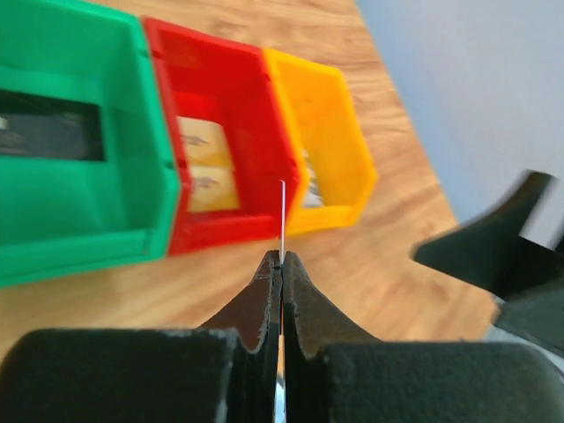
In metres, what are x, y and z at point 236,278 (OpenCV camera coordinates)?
(-0.043, 0.063, 0.361)

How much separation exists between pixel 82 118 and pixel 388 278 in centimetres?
40.1

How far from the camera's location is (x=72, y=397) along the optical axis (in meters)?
0.030

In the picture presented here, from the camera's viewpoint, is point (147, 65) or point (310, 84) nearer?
point (147, 65)

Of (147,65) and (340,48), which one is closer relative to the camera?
(147,65)

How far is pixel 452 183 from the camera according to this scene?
72.7cm

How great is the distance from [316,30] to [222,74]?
0.953 ft

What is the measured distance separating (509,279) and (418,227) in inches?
12.57

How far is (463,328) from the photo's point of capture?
23.46 inches

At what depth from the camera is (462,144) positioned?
69.7 centimetres

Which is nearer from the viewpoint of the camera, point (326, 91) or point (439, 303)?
point (326, 91)

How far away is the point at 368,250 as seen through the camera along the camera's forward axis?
50.3 cm

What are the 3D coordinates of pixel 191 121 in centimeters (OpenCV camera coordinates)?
(-8.9, -8.9, 37.8)

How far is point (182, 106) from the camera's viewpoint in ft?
1.246

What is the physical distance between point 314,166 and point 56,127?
279 mm

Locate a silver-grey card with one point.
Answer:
[312, 189]

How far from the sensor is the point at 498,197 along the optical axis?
678mm

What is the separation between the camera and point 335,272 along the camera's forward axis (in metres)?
0.450
